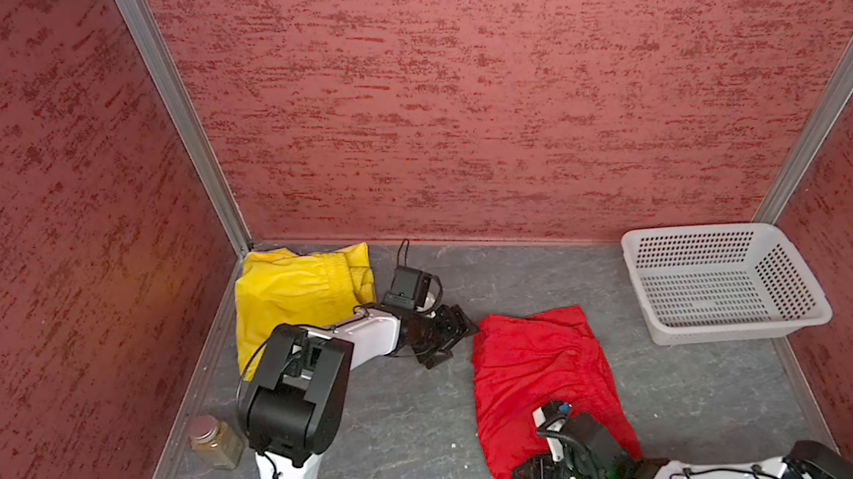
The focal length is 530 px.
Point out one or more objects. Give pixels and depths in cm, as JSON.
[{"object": "white plastic basket", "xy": [693, 285], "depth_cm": 115.9}]
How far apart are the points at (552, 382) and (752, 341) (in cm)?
45.2
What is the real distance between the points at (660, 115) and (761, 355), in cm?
51.8
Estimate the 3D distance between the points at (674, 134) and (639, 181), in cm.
12.5
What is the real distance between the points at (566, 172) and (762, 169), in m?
0.415
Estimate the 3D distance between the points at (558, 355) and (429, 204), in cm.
45.3
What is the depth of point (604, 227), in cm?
123.9
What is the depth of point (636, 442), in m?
0.930
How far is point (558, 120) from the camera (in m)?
1.020
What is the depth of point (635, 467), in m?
0.711
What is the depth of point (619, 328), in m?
1.097
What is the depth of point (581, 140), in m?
1.059
